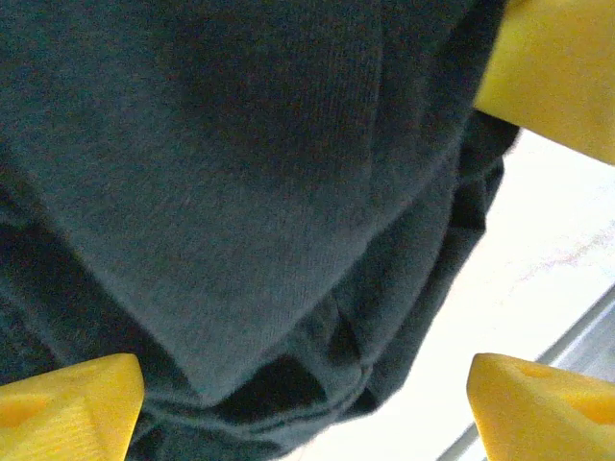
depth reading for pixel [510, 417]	8 cm
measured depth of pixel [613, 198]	28 cm
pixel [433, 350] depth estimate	21 cm
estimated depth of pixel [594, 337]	25 cm
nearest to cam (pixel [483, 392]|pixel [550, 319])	pixel [483, 392]
